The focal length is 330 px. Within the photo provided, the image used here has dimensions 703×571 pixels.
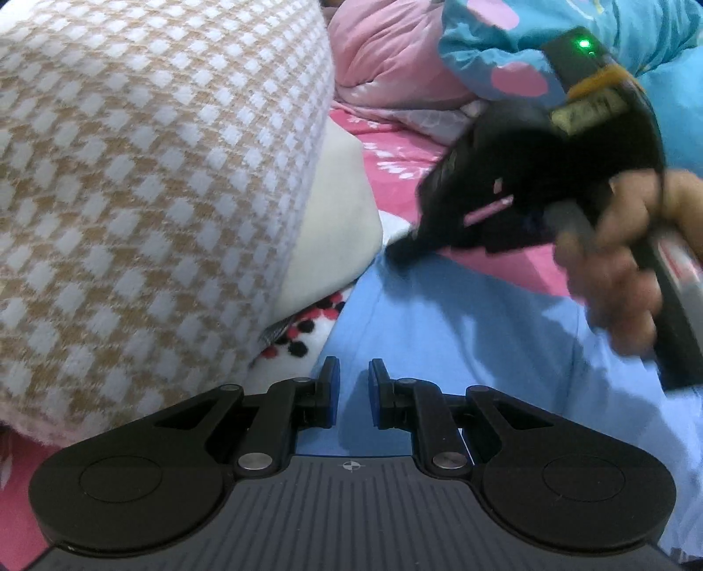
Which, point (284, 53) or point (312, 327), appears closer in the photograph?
point (284, 53)

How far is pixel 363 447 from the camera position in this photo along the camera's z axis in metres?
0.132

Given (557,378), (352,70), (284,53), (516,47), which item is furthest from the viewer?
(352,70)

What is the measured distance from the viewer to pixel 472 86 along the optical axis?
0.280 m

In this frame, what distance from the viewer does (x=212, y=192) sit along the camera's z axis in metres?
0.096

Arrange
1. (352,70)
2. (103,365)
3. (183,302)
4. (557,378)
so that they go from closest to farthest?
1. (103,365)
2. (183,302)
3. (557,378)
4. (352,70)

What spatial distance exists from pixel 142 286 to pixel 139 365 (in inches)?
0.87

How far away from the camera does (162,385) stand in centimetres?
8.3

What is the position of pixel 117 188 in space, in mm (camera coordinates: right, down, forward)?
(-63, -28, 68)

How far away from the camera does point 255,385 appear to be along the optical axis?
0.148 metres

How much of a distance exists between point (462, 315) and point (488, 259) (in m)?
0.061

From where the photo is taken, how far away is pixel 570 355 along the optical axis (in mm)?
165

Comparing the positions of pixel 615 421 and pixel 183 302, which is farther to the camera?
pixel 615 421

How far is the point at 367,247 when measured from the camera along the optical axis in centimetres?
19.6

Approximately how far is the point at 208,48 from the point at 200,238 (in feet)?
0.237

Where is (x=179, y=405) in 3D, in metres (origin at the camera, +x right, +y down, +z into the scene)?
(-0.047, 0.032, 0.077)

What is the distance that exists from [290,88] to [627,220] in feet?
0.498

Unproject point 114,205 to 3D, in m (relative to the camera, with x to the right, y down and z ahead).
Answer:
(-0.063, -0.023, 0.068)

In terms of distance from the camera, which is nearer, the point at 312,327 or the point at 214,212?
the point at 214,212

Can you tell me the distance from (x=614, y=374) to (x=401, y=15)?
43.8cm

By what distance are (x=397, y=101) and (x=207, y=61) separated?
1.093 ft

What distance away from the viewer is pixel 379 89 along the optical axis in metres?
0.358

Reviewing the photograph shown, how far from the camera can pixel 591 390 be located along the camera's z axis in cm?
14.7
